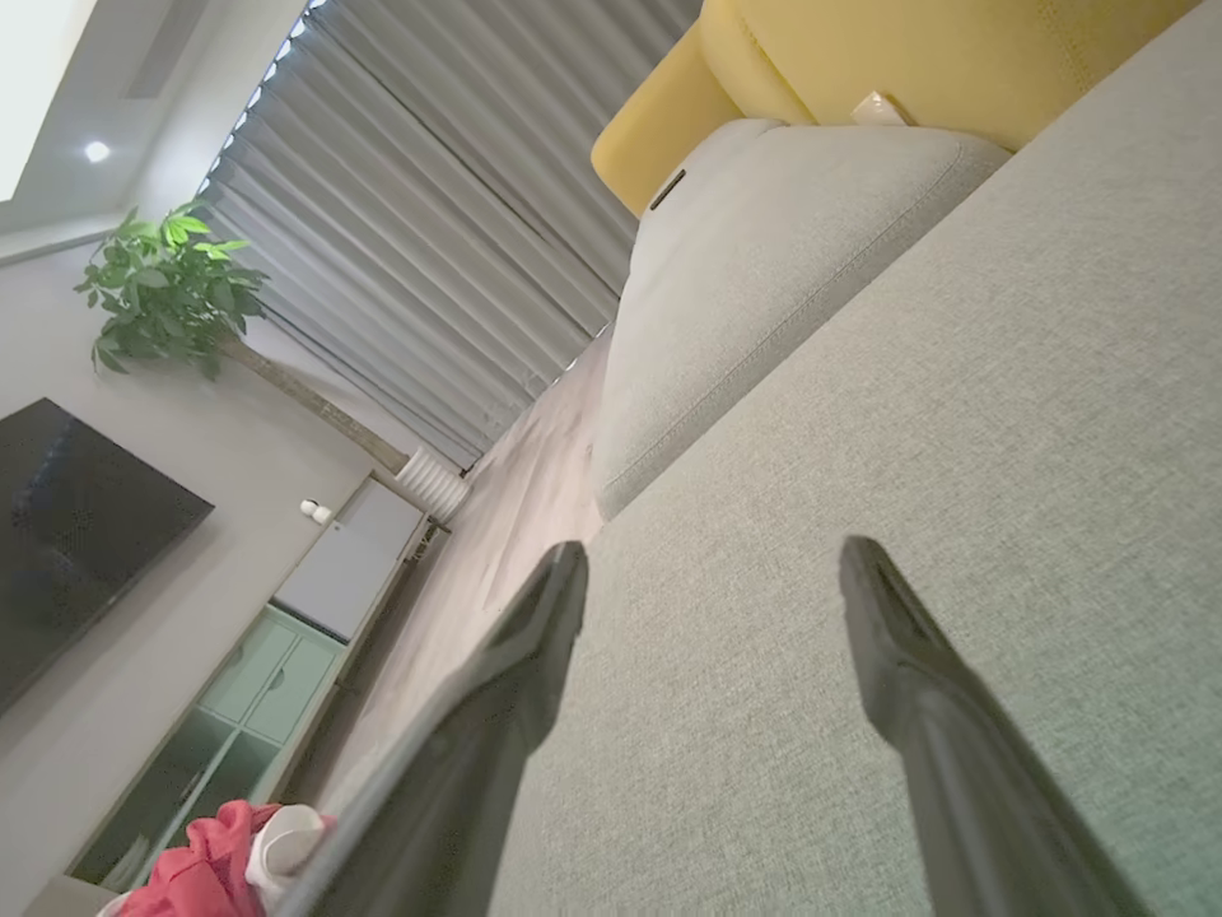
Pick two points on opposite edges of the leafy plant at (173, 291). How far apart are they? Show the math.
Physical span ≈ 80.4 cm
Edges: (107, 367), (220, 239)
Apparent span = sqrt((220 - 107)^2 + (367 - 239)^2) = 171 px
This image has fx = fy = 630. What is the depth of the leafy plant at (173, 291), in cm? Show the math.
Distance from the camera = focal length * physical span / apparent span = 630 * 80.4 / 171 = 296.2 cm
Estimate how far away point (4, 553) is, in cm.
194.1
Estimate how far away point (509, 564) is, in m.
2.098
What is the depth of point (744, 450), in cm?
37.2
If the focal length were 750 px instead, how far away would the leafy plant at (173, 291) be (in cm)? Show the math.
Distance from the camera = focal length * physical span / apparent span = 750 * 80.4 / 171 = 352.6 cm
